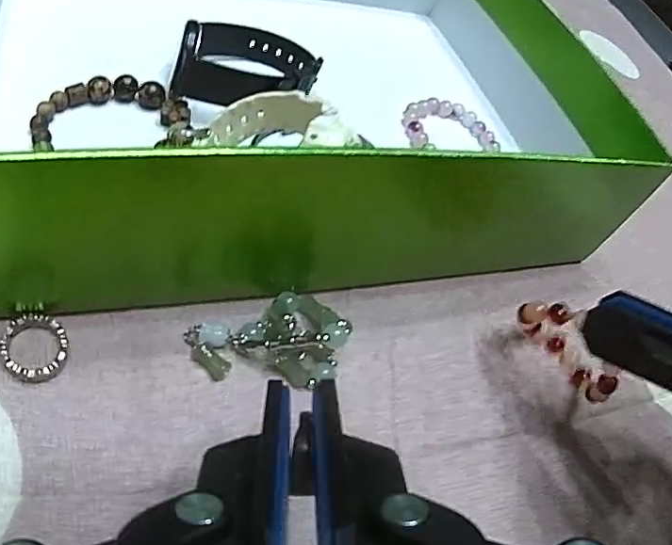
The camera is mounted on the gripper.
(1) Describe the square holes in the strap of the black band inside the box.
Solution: The holes in the black band's strap look rounded, not square.
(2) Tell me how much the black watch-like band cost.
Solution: I can't tell what the black band cost from a photo.
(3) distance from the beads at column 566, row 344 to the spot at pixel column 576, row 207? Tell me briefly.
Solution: About 57 mm.
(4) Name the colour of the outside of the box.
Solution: The outside of the box is green.
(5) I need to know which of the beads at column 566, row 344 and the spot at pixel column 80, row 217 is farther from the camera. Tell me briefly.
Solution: The beads at column 566, row 344, I'd say.
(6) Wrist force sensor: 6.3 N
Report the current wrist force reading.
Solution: 6.3 N
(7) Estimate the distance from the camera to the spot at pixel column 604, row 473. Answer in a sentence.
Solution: The depth is 209 mm.
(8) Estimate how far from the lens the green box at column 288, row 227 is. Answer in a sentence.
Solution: The depth is 166 mm.
